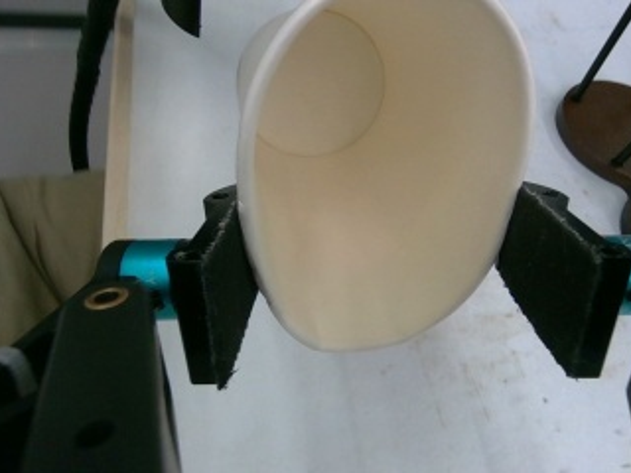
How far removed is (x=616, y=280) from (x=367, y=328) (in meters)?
0.054

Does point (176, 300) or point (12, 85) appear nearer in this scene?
point (176, 300)

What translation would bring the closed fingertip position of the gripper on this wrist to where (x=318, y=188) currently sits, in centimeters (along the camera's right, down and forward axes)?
(-1.6, -2.3, 3.5)

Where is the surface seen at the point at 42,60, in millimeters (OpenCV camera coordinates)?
(-759, -493, 1245)

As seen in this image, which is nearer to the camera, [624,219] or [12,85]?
[624,219]

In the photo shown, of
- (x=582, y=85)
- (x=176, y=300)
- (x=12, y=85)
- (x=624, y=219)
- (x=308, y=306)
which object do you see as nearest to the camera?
(x=176, y=300)

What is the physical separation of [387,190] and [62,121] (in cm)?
123.0

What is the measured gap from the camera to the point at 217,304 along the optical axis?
3.08 inches

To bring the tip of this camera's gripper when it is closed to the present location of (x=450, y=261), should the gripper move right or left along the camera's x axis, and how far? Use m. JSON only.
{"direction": "right", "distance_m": 0.019}

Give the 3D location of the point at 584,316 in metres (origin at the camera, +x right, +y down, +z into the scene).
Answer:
(0.049, 0.014, 0.074)

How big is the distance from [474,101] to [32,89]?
138.3 centimetres

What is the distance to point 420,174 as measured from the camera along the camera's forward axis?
0.420ft

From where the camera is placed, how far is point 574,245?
0.076 m

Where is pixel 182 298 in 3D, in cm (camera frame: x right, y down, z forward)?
(-2.2, 1.1, 7.4)

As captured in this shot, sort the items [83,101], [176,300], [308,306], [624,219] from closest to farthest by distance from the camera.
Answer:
[176,300], [308,306], [624,219], [83,101]

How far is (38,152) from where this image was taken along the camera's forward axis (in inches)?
42.35

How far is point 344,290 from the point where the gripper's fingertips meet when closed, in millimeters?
12

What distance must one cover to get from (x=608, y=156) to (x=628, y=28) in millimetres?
212

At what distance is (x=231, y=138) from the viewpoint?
0.936ft

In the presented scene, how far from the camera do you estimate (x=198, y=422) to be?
0.641 feet

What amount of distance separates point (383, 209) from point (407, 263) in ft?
0.073

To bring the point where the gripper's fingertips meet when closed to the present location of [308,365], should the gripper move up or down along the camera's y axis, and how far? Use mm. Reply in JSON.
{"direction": "down", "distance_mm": 57}

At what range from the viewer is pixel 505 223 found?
10.2 centimetres

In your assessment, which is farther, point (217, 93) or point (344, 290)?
point (217, 93)

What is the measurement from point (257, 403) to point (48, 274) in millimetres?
221

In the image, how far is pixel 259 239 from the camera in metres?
0.088

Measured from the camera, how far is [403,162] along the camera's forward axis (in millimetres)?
136
